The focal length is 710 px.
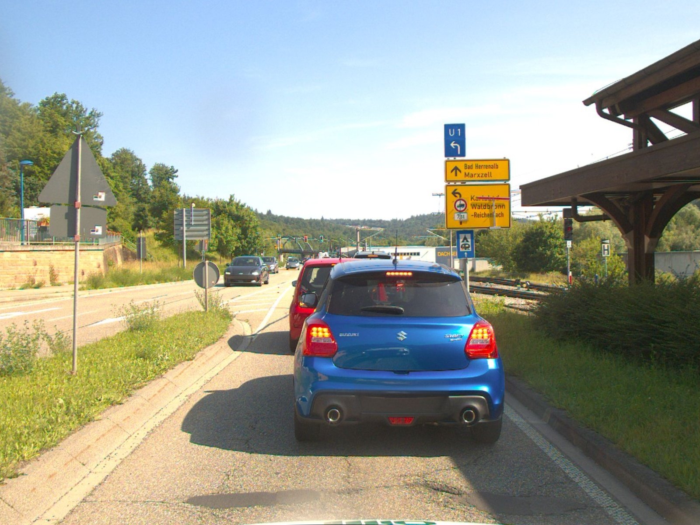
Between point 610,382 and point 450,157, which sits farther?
point 450,157

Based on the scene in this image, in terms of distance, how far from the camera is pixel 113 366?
821cm

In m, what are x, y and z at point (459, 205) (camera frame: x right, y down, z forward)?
(3.02, -1.49, 19.53)

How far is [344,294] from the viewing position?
563 cm

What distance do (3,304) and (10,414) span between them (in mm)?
16934

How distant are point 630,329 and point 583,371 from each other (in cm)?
164

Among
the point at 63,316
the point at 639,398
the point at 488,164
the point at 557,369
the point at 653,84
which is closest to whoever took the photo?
the point at 639,398

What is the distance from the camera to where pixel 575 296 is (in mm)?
11188

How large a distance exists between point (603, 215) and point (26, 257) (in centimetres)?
2303

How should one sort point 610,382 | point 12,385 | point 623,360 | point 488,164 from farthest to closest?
point 488,164
point 623,360
point 610,382
point 12,385

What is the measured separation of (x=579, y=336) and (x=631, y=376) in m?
2.88

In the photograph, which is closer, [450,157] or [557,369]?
[557,369]

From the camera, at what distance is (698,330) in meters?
7.99

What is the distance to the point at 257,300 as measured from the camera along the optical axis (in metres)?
24.2

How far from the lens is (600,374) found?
816 cm

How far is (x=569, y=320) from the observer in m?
11.2

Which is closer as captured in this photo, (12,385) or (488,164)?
(12,385)

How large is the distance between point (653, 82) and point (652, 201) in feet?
7.66

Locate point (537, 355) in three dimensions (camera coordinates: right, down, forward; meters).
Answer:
(2.54, 1.20, 9.61)

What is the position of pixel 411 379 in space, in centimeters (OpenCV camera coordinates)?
(47, 86, 544)

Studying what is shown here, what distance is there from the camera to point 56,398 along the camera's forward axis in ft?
20.5

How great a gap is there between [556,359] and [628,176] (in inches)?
131

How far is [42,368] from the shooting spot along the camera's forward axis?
7966 mm
